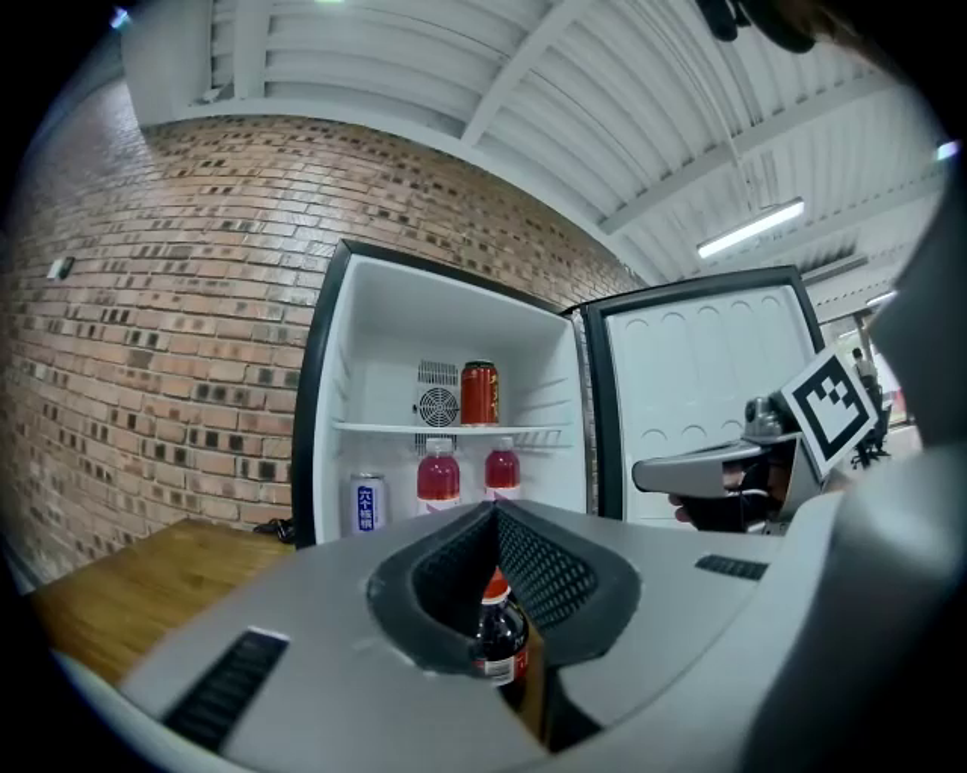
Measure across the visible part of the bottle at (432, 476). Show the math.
Physical size ≈ 5.9 cm
Endpoints: (417, 476), (458, 476)
Apparent size = 458 - 417 = 41 px
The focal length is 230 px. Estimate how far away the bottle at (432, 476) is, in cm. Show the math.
Distance = focal length × physical size / apparent size = 230 × 5.9 / 41 = 33.1 cm
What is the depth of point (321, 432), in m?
0.189
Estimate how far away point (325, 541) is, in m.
0.171
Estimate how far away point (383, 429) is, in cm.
25.7
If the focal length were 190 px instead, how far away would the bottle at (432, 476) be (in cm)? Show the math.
Distance = focal length × physical size / apparent size = 190 × 5.9 / 41 = 27.3 cm
